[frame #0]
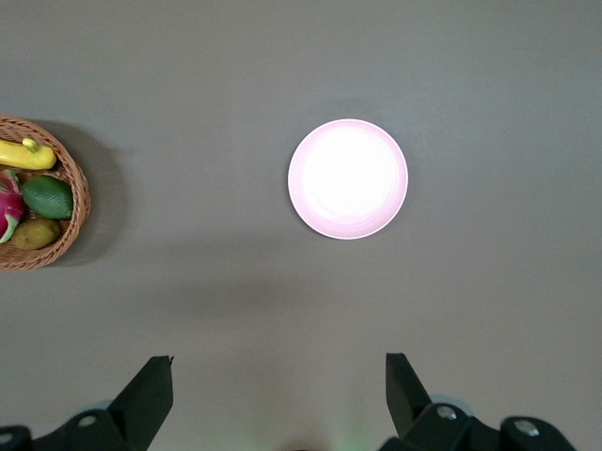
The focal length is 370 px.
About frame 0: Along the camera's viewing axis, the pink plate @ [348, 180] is 24 inches out.
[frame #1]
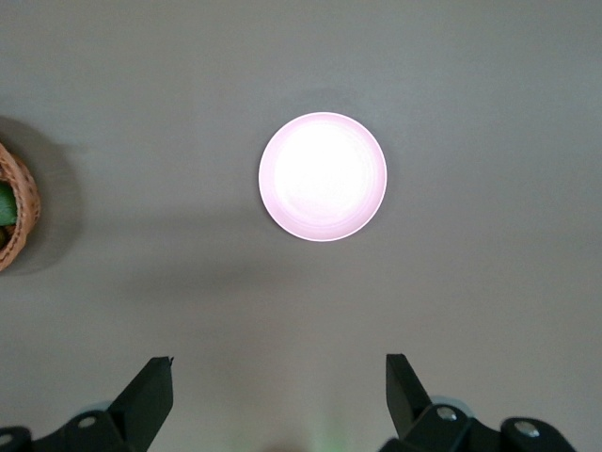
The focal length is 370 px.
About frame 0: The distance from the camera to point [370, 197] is 24 inches.
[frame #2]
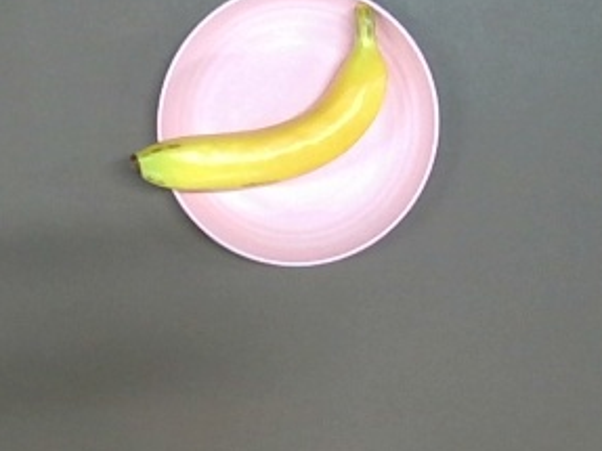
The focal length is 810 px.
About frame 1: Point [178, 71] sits 21 inches from the camera.
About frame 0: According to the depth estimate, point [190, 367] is 27 inches from the camera.
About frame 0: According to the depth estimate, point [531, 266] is 25 inches from the camera.
